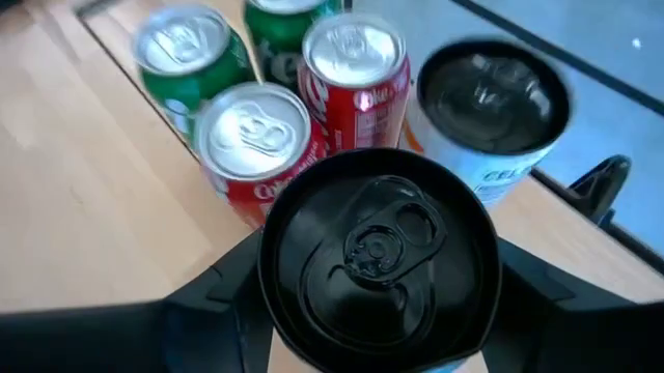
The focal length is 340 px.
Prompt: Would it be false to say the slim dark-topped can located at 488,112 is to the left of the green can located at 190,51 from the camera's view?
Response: yes

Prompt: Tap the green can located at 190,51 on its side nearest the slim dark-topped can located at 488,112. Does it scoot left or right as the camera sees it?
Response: left

